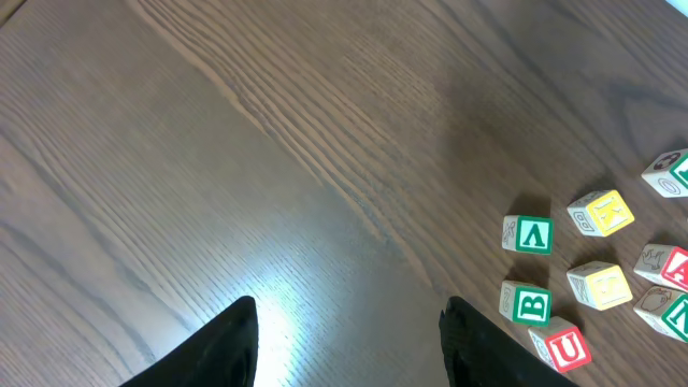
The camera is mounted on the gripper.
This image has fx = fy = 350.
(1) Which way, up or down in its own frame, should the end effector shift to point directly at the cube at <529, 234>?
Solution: down
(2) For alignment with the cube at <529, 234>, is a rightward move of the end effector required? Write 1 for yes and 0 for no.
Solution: 1
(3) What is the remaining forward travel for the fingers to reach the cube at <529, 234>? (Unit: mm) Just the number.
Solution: 177
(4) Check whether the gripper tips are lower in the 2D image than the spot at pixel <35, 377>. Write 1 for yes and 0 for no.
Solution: 0
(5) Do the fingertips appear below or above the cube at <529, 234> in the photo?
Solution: below
